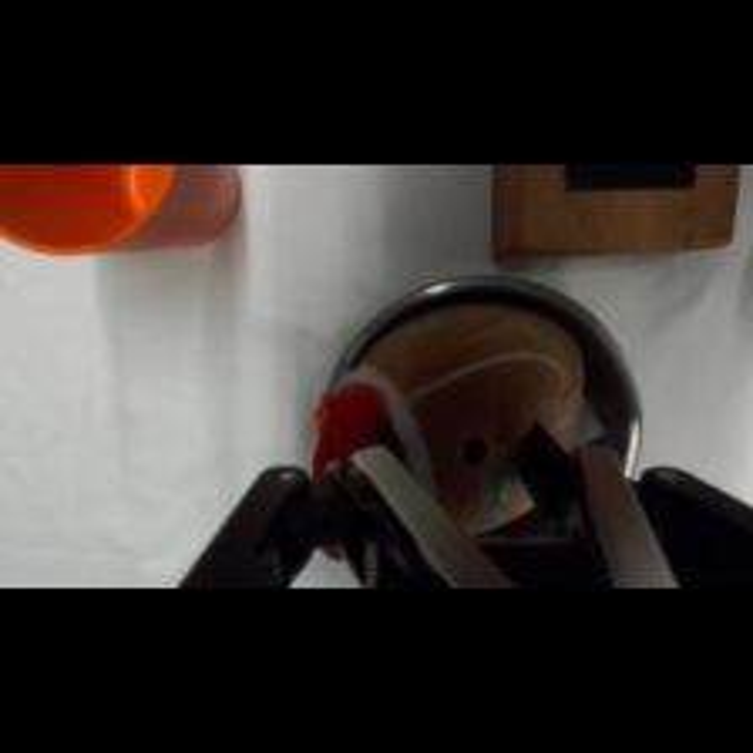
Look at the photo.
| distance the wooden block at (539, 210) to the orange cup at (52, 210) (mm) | 192 |
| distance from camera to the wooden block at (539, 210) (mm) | 165 |
